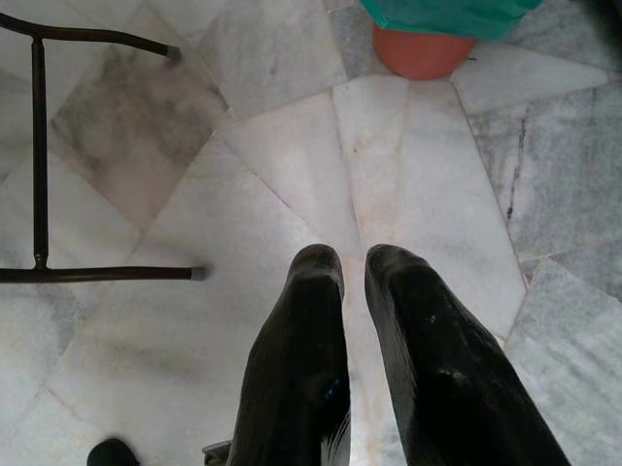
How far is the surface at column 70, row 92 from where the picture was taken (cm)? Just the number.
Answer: 81.7
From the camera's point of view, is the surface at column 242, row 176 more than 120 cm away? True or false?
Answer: False.
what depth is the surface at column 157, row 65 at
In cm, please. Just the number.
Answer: 81.6
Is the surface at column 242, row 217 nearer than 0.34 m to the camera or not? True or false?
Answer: False.
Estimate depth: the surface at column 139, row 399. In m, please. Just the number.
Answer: 0.653
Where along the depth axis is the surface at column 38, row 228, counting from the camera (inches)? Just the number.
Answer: 23.0
